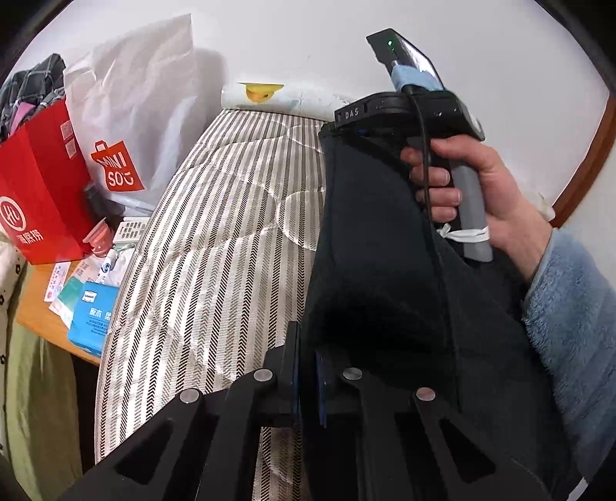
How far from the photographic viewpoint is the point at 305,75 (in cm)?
27.9

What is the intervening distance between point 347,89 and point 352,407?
40.4 centimetres

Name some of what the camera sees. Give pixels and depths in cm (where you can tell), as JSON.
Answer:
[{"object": "blue tissue pack", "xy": [92, 320]}, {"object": "red paper bag", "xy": [42, 185]}, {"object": "white plastic bag", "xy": [131, 116], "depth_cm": 19.4}, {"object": "wooden counter", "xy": [42, 320]}, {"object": "dark garment", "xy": [385, 278]}]

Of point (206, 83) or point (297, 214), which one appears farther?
point (206, 83)

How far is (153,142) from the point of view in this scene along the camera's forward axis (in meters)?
0.246

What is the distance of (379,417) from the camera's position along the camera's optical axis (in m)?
0.056

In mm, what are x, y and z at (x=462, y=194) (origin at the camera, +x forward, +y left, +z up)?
(152, -127, 57)

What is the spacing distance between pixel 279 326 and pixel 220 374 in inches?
1.66

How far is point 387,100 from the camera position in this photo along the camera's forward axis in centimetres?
13.5

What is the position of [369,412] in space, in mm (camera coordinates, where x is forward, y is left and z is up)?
(59, -19, -44)

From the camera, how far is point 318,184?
8.12 inches

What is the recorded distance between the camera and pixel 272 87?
267 millimetres

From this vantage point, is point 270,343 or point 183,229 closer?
point 270,343

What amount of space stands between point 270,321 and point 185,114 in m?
0.315

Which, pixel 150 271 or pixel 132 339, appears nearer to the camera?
pixel 132 339

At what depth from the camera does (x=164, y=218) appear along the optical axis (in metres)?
0.153

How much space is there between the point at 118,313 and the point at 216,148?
0.610 feet

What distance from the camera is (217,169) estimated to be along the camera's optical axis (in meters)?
0.195
